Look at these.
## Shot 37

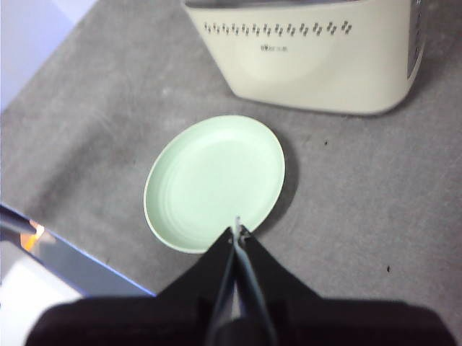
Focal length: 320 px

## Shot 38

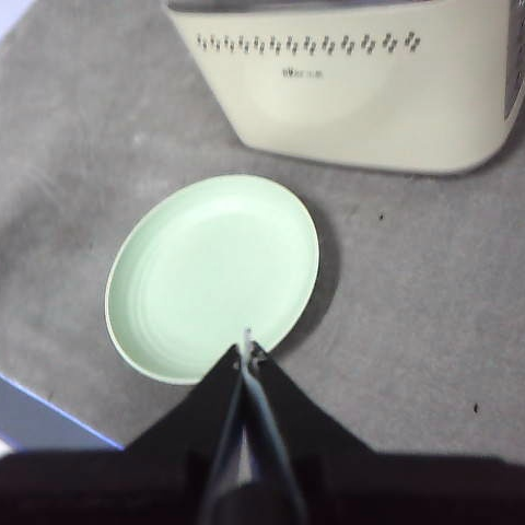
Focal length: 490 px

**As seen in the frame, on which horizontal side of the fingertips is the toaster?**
right

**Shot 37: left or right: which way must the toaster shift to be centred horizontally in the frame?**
left

